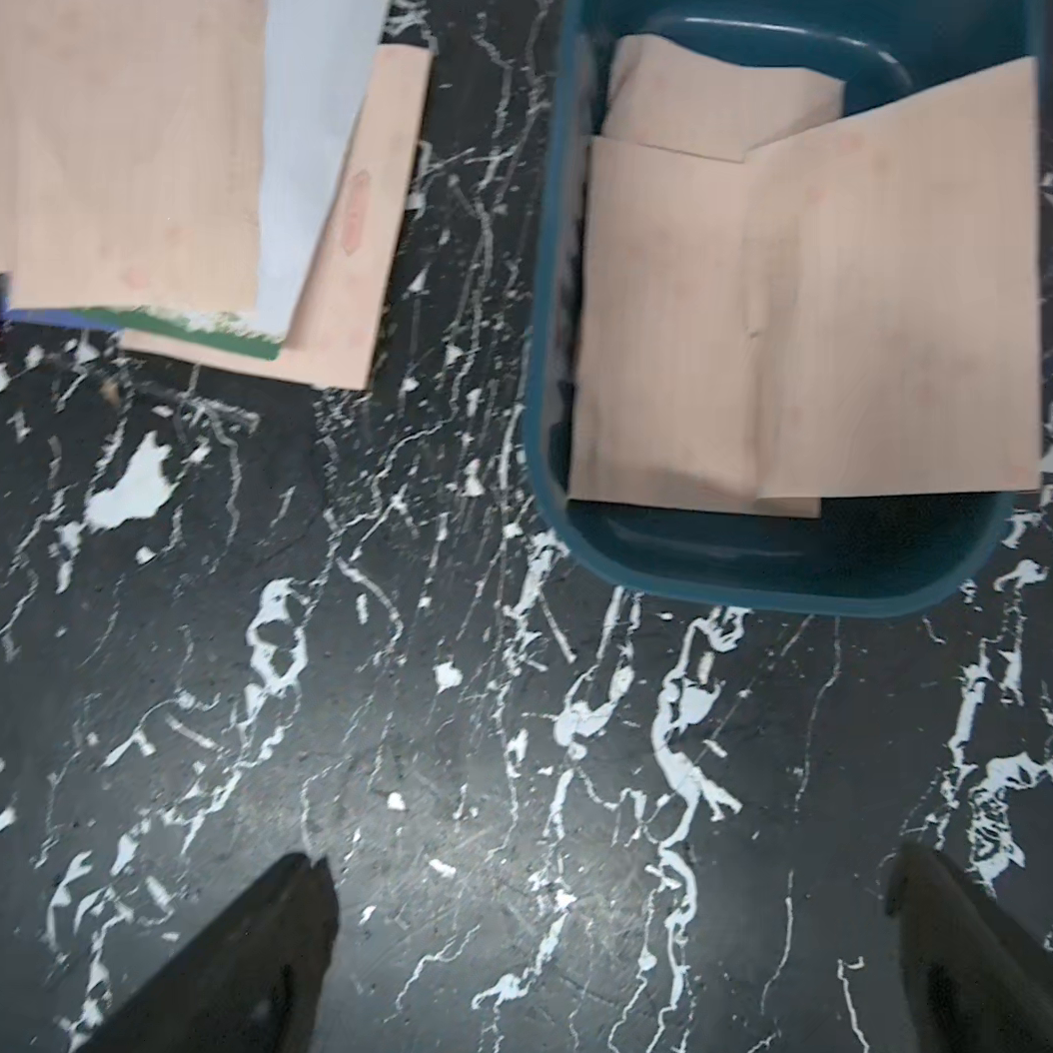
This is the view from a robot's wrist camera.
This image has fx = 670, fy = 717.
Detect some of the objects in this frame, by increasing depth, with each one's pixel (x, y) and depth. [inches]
beige cloth: [892, 248]; 9.9 in
beige cloth: [664, 411]; 10.8 in
beige cloth: [331, 342]; 10.9 in

